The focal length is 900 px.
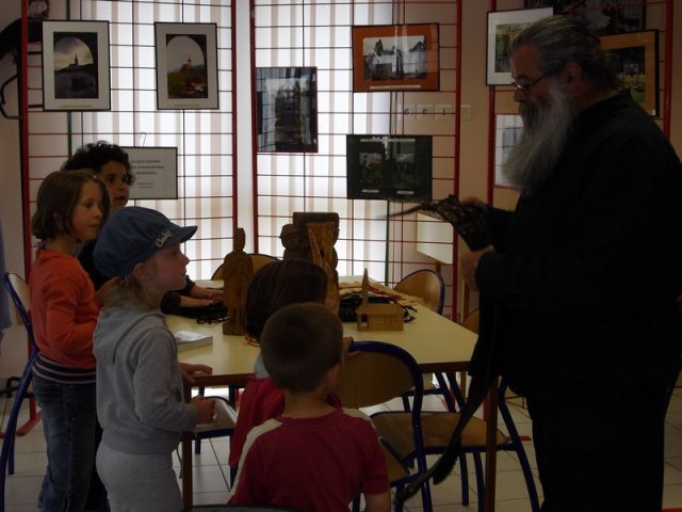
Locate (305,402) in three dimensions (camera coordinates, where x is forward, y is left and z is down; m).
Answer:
(1.81, 0.07, 0.29)

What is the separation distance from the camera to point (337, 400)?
2.05 meters

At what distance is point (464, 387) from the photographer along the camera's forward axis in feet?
15.2

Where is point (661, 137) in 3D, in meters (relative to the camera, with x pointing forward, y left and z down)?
(2.01, -0.71, -0.26)

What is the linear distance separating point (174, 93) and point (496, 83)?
170 cm

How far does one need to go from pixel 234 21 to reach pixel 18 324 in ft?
6.73

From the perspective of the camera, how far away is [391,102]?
589 cm

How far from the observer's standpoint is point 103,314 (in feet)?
7.68

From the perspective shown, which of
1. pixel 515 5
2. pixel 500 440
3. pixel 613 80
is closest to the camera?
pixel 613 80

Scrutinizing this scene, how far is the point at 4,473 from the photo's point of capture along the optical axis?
3.45m

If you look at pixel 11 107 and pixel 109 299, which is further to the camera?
pixel 11 107

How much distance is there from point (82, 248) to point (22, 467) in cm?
143

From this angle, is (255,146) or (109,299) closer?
(109,299)

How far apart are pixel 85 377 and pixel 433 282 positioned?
1.79 m

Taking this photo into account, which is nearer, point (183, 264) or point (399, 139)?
point (183, 264)

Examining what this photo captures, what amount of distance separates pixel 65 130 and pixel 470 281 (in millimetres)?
3831

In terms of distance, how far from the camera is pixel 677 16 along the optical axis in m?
5.47

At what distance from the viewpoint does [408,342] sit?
2980 millimetres

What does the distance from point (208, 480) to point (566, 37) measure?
255cm

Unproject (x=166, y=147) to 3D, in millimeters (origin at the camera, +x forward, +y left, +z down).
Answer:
(4844, 936, -581)

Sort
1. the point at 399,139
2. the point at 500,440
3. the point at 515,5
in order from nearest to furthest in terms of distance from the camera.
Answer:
the point at 500,440, the point at 399,139, the point at 515,5

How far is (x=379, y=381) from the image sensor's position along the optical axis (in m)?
2.69

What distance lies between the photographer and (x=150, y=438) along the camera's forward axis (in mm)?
2266
